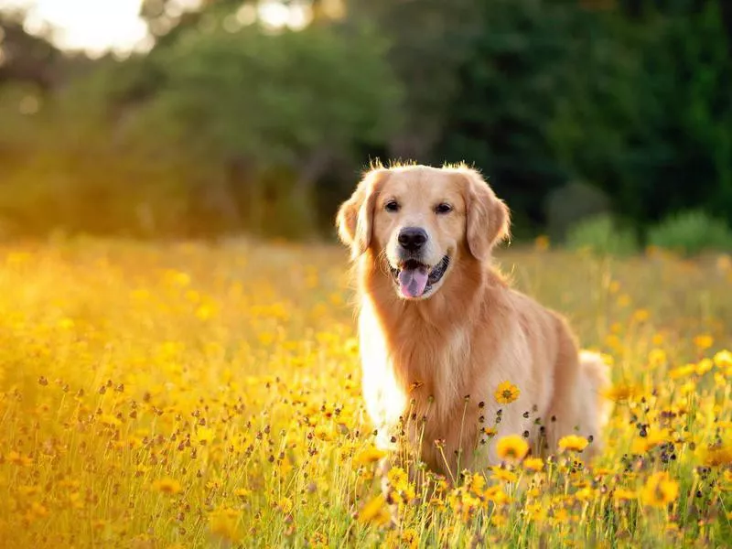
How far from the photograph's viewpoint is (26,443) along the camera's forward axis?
2.63 m

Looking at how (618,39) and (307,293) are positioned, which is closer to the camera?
(307,293)

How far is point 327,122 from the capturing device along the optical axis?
25.2m

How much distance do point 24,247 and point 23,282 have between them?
4.62 metres

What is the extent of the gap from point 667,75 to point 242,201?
13829 mm

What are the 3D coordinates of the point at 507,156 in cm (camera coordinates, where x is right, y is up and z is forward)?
(501, 417, 3120)

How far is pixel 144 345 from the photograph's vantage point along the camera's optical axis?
4832 millimetres

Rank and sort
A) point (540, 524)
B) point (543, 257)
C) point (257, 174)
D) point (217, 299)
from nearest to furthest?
point (540, 524), point (217, 299), point (543, 257), point (257, 174)

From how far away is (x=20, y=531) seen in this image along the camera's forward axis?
2197mm

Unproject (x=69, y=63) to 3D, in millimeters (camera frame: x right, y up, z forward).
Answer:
(-9317, 6618, 27609)

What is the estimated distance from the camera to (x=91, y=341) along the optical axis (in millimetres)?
4570

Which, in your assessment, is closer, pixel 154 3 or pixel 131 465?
pixel 131 465

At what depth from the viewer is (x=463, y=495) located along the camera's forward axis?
231 centimetres

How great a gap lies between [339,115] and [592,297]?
61.8 feet

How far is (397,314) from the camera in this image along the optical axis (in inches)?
143

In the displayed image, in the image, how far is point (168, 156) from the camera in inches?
969

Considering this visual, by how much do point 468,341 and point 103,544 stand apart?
1743 mm

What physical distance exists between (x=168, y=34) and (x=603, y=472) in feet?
94.2

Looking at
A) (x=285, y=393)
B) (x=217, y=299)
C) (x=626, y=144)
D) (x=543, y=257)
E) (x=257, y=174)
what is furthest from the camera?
(x=257, y=174)

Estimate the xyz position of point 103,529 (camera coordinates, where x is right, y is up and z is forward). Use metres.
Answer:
(-0.65, -0.63, 2.19)

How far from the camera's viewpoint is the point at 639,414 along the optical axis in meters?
3.97

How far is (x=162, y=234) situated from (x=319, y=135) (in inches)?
211
